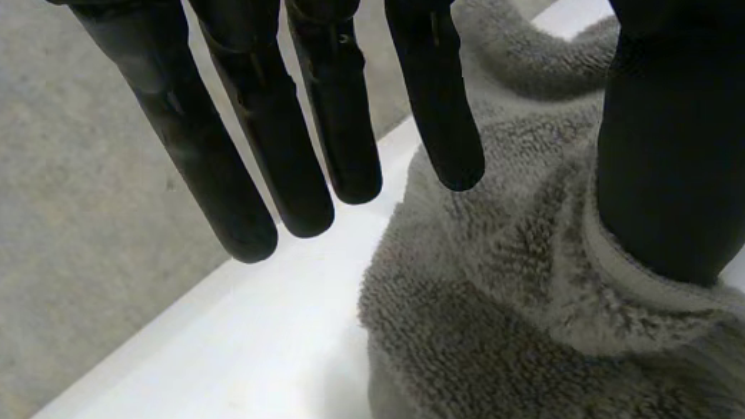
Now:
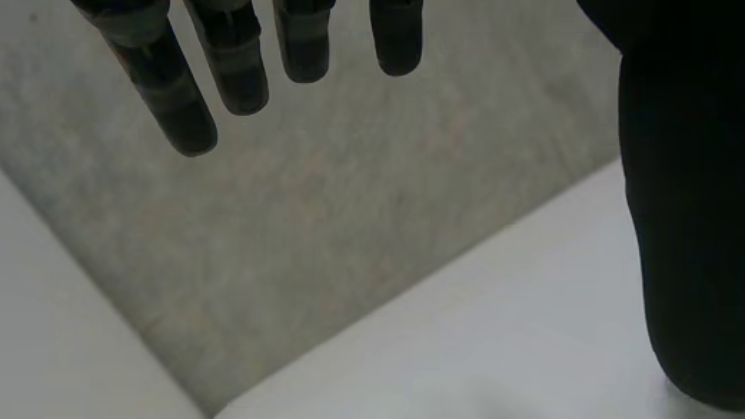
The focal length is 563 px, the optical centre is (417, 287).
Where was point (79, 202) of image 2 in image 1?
out of view
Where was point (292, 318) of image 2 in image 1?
[57, 337]
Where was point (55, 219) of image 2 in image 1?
out of view
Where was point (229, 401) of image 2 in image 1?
out of view
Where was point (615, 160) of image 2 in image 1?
[405, 118]
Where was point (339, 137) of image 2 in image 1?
[78, 114]
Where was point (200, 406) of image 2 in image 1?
out of view
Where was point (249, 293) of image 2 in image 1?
out of view
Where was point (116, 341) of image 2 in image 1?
out of view
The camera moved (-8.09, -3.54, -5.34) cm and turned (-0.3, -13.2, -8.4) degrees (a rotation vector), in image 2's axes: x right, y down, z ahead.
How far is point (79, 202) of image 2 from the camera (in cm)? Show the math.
In image 1: out of view, so can't triangulate
Depth ≈ 64.4 cm
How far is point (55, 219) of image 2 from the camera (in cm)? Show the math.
In image 1: out of view, so can't triangulate
Depth ≈ 64.4 cm
